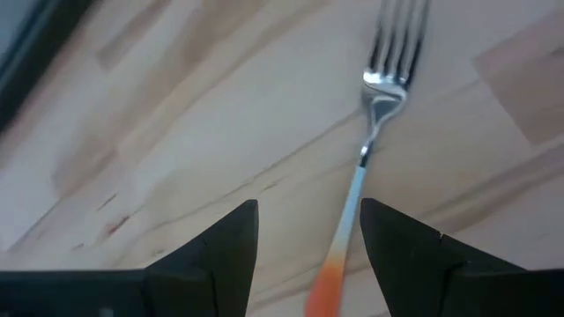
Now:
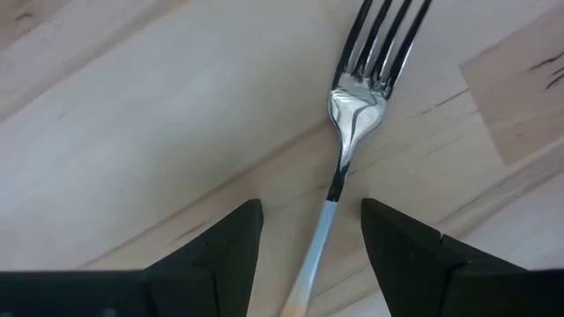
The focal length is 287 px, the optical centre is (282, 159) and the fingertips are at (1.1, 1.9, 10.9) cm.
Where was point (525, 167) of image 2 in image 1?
[557, 147]
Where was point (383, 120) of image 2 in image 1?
[405, 107]
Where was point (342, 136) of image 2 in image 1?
[371, 120]
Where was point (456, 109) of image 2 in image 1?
[472, 96]
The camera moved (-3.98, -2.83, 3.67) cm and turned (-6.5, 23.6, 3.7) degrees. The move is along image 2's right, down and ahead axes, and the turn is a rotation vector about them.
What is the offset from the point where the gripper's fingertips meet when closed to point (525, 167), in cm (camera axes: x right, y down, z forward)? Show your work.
In image 1: (557, 147)
Lens distortion: small
Without the rotation = (557, 147) rotated by (6.5, -23.6, -3.7) degrees = (387, 110)
Disparity in x = 387 - 525 = -138 px
Pixels from centre = 387 - 282 = 105 px
Depth = (focal length · move right - pixels from centre · move ahead) / disparity = (287 · (-3.98) - 105 · 3.67) / (-138) = (-1142.26 - 385.35) / (-138) = -1527.61 / (-138) = 11.1 cm
Right of the camera ≈ 9.6 cm
Down from the camera ≈ 0.3 cm
Offset = (right, down, depth) - fingertips = (9.6, 0.3, 11.1) - (1.1, 1.9, 10.9) = (8.5, -1.6, 0.2) cm
Between the fingers? no
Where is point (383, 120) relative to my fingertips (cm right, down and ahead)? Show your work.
In image 1: (405, 107)
Lens distortion: small
Without the rotation = (405, 107) rotated by (6.5, -23.6, -3.7) degrees = (277, 74)
Disparity in x = 277 - 383 = -106 px
Pixels from centre = 277 - 282 = -5 px
Depth = (focal length · move right - pixels from centre · move ahead) / disparity = (287 · (-3.98) - (-5) · 3.67) / (-106) = (-1142.26 - (-18.35)) / (-106) = -1123.91 / (-106) = 10.6 cm
Right of the camera = (x - centre x) · depth / focal length = (383 - 282) · 10.6 / 287 = 3.7 cm
Down from the camera = (y - centre y) · depth / focal length = (120 - 159) · 10.6 / 287 = -1.4 cm
Offset = (right, down, depth) - fingertips = (3.7, -1.4, 10.6) - (1.1, 1.9, 10.9) = (2.6, -3.3, -0.3) cm
Between the fingers? no
